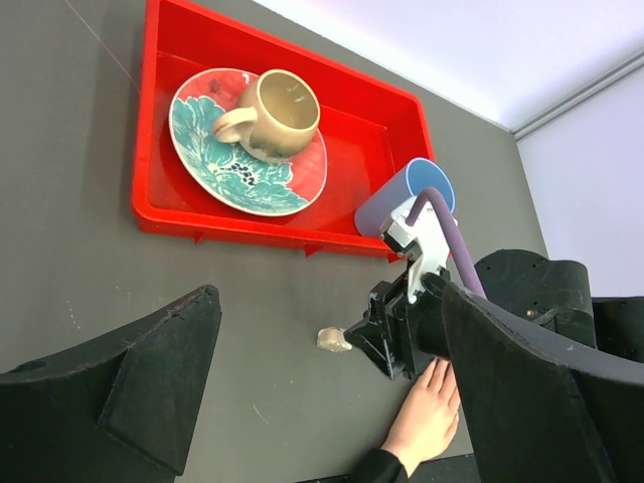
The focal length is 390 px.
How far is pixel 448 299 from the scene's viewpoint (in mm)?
139

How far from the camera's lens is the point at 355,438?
0.474 metres

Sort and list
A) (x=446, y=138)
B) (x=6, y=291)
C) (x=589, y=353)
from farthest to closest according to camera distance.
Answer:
(x=446, y=138)
(x=6, y=291)
(x=589, y=353)

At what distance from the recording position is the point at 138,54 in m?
0.495

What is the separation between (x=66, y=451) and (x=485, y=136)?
1008mm

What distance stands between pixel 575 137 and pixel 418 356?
33.49 inches

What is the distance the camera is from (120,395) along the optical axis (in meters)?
0.080

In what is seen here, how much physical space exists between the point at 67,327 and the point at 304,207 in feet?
0.947

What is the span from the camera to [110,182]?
1.380 ft

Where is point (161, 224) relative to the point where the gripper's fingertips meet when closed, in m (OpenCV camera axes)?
(-0.157, -0.035, 0.219)

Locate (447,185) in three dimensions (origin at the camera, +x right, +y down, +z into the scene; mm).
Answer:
(164, -77, 535)

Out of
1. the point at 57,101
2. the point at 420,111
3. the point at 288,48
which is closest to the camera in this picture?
the point at 57,101

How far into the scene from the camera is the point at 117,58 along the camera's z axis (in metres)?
0.478

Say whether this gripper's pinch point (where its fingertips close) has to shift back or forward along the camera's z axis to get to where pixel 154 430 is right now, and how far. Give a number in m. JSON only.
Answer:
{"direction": "back", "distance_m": 0.054}

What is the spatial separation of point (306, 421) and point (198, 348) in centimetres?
36.7

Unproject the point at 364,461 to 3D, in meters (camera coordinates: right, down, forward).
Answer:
(0.043, 0.251, 0.446)

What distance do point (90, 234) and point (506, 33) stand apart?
0.813 meters

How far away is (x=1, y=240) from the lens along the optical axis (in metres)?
0.351

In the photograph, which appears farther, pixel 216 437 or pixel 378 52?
pixel 378 52

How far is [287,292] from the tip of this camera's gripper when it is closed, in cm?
35.1

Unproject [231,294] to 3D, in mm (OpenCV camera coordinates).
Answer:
(-110, 60, 453)

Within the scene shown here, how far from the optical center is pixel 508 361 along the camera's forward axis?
0.091 m

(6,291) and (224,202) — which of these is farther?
(224,202)

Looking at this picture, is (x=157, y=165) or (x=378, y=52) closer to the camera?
(x=157, y=165)

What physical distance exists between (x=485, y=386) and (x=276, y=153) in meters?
0.415

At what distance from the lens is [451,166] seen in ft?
2.634

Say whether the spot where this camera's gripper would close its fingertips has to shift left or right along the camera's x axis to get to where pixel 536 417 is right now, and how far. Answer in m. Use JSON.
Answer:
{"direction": "right", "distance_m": 0.041}
